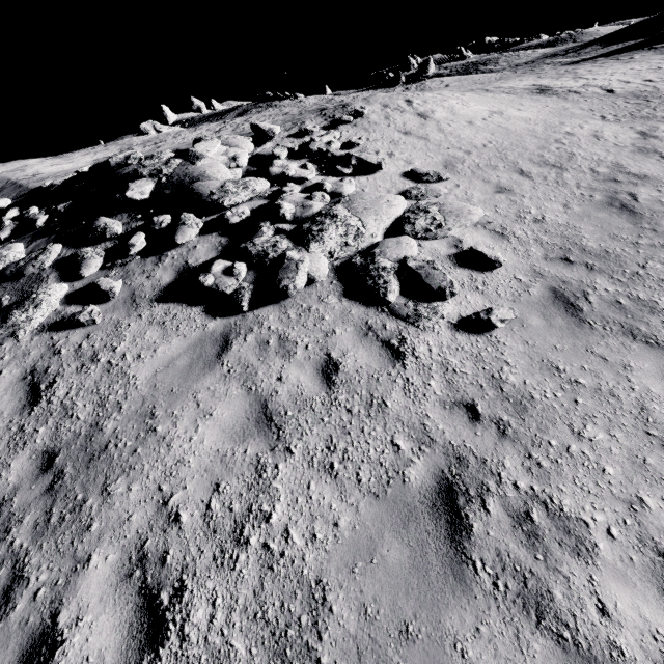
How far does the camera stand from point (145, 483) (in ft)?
13.5

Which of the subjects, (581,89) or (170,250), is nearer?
(170,250)

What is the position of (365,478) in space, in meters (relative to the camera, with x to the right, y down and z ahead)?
(0.40, 1.74, 3.94)

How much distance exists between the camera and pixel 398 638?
285 cm

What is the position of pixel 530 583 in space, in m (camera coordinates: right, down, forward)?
(1.80, 2.28, 3.01)

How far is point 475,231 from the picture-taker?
24.0 feet

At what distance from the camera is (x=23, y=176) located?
15797mm

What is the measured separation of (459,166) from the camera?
959 centimetres

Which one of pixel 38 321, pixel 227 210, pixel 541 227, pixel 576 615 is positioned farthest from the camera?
pixel 227 210

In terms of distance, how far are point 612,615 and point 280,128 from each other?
14.6 meters

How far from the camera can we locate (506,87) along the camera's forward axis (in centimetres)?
2272

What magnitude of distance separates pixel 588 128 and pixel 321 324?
12808mm

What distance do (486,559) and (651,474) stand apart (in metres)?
2.07

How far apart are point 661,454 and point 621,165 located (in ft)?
29.7

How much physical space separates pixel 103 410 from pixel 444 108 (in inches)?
625

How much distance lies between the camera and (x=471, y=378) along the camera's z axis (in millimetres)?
4773

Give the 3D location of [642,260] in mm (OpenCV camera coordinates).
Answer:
(5711, -1306, 6102)

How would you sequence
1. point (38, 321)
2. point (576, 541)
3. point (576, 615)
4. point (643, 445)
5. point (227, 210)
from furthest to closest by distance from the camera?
point (227, 210) > point (38, 321) > point (643, 445) > point (576, 541) > point (576, 615)

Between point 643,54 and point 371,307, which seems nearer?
point 371,307

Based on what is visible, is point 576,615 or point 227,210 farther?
point 227,210

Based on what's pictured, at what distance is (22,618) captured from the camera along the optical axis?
10.9 feet

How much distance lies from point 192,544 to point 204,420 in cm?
152

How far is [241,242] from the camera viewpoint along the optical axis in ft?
24.9
